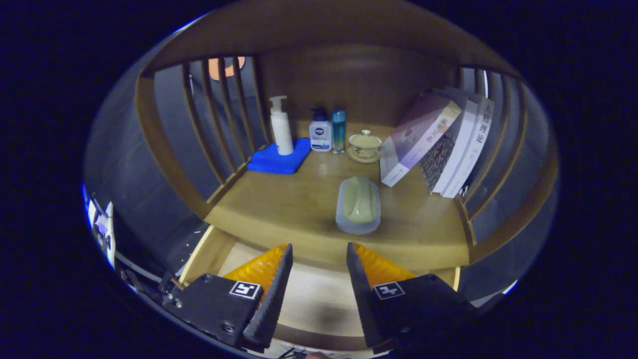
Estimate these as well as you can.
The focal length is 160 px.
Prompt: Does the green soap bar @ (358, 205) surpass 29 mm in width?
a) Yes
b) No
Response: a)

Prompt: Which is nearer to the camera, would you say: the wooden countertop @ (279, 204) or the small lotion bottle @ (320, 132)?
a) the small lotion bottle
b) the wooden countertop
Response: b)

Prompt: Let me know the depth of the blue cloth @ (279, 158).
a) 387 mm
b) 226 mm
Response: a)

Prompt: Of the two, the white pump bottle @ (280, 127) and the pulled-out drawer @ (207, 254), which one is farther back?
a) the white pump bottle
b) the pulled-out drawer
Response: a)

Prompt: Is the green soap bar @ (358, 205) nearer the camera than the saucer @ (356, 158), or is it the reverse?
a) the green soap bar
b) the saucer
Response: a)

